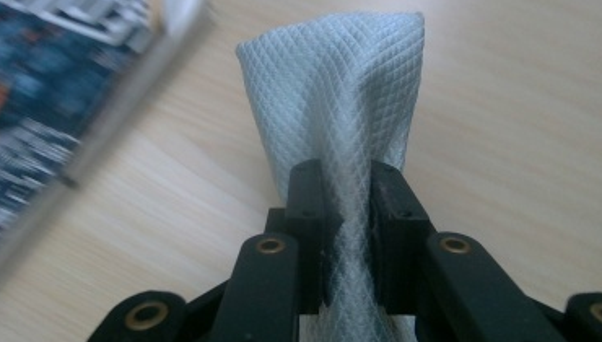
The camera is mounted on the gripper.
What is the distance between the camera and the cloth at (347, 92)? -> approximately 3.6 in
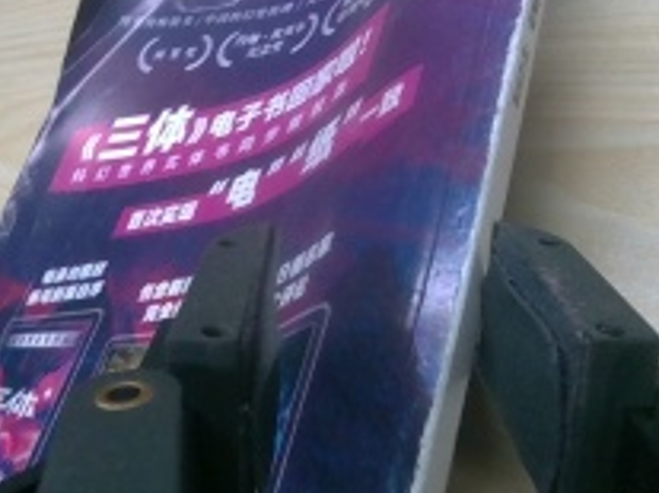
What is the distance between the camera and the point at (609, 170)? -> approximately 5.7 in
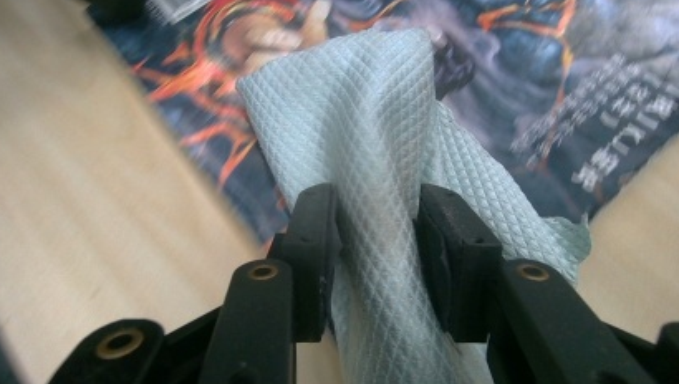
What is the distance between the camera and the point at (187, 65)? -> approximately 5.2 in
